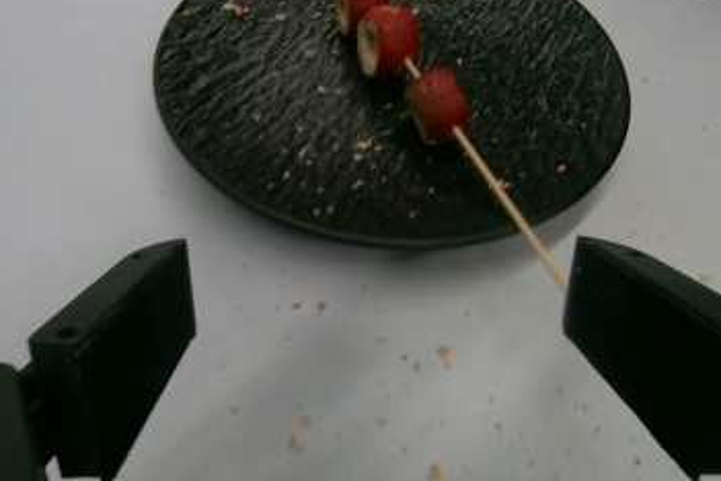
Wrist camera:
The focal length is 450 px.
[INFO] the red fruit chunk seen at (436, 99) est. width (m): 0.020
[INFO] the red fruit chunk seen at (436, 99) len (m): 0.029
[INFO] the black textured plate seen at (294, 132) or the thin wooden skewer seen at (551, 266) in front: thin wooden skewer
